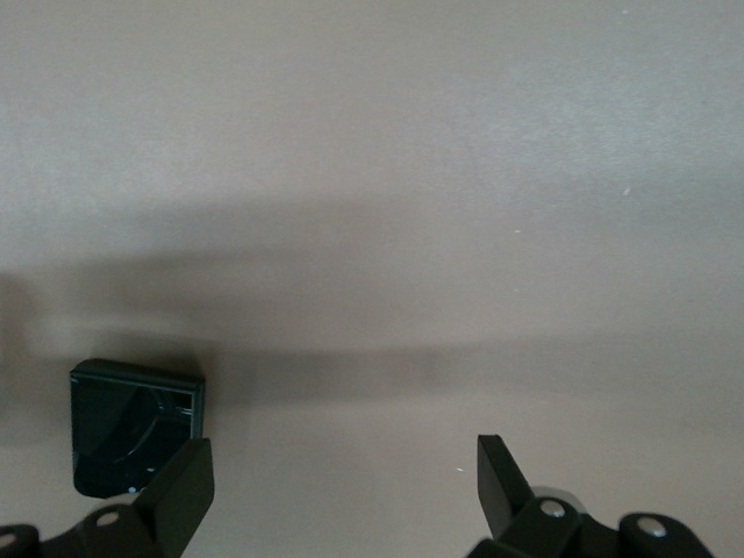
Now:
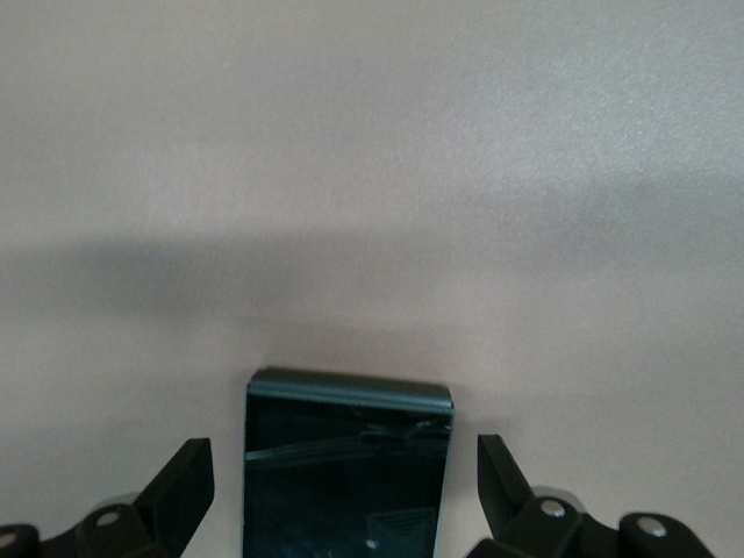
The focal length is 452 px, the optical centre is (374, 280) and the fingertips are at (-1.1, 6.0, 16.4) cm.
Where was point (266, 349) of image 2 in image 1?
[94, 343]
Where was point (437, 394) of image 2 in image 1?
[189, 381]
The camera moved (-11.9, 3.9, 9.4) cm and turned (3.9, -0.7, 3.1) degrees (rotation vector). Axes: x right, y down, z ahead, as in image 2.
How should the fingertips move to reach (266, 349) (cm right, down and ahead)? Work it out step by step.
Match in image 1: (94, 343)
Lens distortion: small
Without the rotation = (94, 343) rotated by (-3.9, 0.7, -3.1) degrees = (103, 389)
Disparity in x = 103 - 266 = -163 px
Pixels from centre = 103 - 374 = -271 px
Depth = (focal length × move right - pixels from centre × move ahead) / disparity = (452 × (-11.9) - (-271) × 9.4) / (-163) = (-5378.8 - (-2547.4)) / (-163) = -2831.4 / (-163) = 17.4 cm
Right of the camera = (x - centre x) × depth / focal length = (266 - 374) × 17.4 / 452 = -4.2 cm
Down from the camera = (y - centre y) × depth / focal length = (349 - 280) × 17.4 / 452 = 2.7 cm
Offset = (right, down, depth) - fingertips = (-4.2, 2.7, 17.4) - (-1.1, 6.0, 16.4) = (-3.1, -3.3, 1.0) cm
If I closed now, would that point be between the fingertips? no
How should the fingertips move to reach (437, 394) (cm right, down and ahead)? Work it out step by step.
Match in image 1: (189, 381)
Lens distortion: small
Without the rotation = (189, 381) rotated by (-3.9, 0.7, -3.1) degrees = (199, 423)
Disparity in x = 199 - 437 = -238 px
Pixels from centre = 199 - 374 = -175 px
Depth = (focal length × move right - pixels from centre × move ahead) / disparity = (452 × (-11.9) - (-175) × 9.4) / (-238) = (-5378.8 - (-1645)) / (-238) = -3733.8 / (-238) = 15.7 cm
Right of the camera = (x - centre x) × depth / focal length = (437 - 374) × 15.7 / 452 = 2.2 cm
Down from the camera = (y - centre y) × depth / focal length = (394 - 280) × 15.7 / 452 = 4.0 cm
Offset = (right, down, depth) - fingertips = (2.2, 4.0, 15.7) - (-1.1, 6.0, 16.4) = (3.3, -2.0, -0.7) cm
If I closed now, would that point be between the fingertips? no
